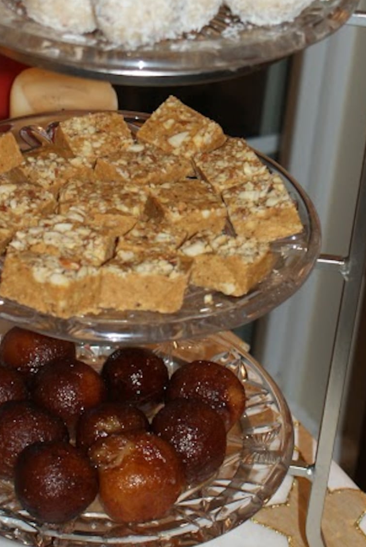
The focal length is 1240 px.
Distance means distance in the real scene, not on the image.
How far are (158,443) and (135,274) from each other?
125 mm

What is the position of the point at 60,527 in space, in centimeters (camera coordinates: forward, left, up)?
(87, 8, -17)

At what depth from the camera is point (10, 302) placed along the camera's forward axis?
83 cm

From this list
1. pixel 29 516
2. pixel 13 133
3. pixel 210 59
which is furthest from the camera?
pixel 13 133

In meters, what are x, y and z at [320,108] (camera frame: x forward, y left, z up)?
(2.04, -0.23, 0.27)

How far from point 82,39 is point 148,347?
365mm

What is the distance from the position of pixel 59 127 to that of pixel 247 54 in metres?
0.30

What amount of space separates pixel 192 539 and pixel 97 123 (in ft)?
1.12

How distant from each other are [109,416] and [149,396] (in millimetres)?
74

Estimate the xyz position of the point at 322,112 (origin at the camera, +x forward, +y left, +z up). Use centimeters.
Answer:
(203, -23, 27)

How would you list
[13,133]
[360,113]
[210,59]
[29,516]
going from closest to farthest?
[210,59] < [29,516] < [13,133] < [360,113]

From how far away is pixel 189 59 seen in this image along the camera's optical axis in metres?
0.72

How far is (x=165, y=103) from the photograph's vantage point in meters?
1.04

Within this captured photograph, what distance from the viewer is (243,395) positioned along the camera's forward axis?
0.97 meters

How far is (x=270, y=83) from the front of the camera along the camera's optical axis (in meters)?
2.20

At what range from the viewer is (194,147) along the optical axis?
1.00 meters

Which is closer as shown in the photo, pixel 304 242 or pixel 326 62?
pixel 304 242

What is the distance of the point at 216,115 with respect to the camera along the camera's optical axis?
2.21 meters

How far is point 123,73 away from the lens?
70 cm

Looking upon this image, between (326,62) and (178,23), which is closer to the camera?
(178,23)

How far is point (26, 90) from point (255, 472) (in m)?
0.45

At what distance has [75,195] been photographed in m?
0.91

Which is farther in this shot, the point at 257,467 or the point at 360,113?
the point at 360,113
